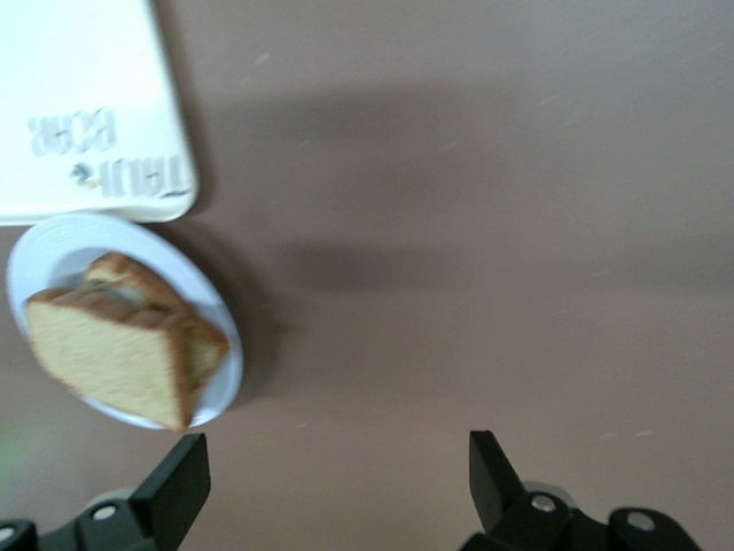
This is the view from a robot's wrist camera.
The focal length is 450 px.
Who's farther from the camera here, pixel (107, 189) or pixel (524, 207)?
Answer: pixel (107, 189)
If I'm looking through this camera, how far away is pixel (717, 394)? (Unit: centimeters) Just the number.
Answer: 32.5
Find the depth of pixel (365, 519). (Unit: centimeters) Just the number.
Answer: 47.6
Measure the straight-line distance from pixel (717, 394) to pixel (524, 207). (Unit: centimeters) Just the number.
Answer: 20.5
How much is the distance from pixel (601, 299) to pixel (68, 405)? (Unit: centimeters) Just the number.
Answer: 56.2
Find the depth of pixel (68, 405). (Unit: centimeters) Just the number.
Answer: 50.6
Say which is more distant from the camera: pixel (64, 519) or pixel (601, 299).
Answer: pixel (64, 519)
How distant is pixel (107, 189) from pixel (365, 519)? (Unit: centimeters) Just the number.
Answer: 41.0
